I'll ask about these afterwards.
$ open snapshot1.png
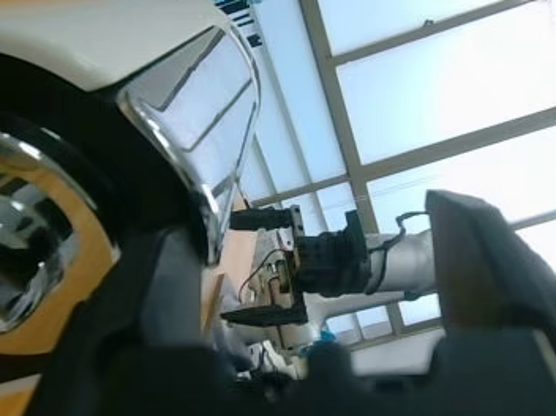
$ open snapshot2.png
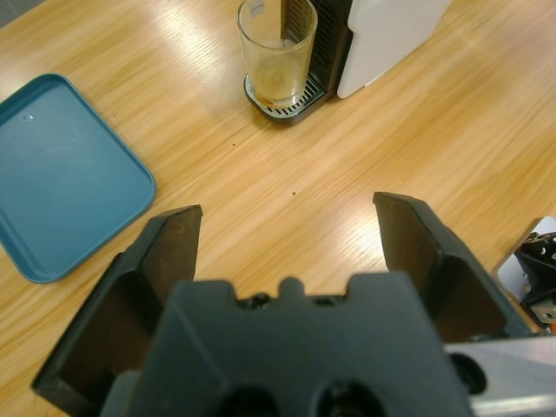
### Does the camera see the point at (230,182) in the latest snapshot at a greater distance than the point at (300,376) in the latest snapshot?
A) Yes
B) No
A

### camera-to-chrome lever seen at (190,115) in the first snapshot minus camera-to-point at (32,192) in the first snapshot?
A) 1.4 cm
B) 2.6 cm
B

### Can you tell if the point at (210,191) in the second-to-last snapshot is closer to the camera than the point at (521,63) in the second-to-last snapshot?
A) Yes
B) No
A

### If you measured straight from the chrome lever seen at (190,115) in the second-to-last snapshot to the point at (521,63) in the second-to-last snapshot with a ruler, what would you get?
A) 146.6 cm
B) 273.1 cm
B

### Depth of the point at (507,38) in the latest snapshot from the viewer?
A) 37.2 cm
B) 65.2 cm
A

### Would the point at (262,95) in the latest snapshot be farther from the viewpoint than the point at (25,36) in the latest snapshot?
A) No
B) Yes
A

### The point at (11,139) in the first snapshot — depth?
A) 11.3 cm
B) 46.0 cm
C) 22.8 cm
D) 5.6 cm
A

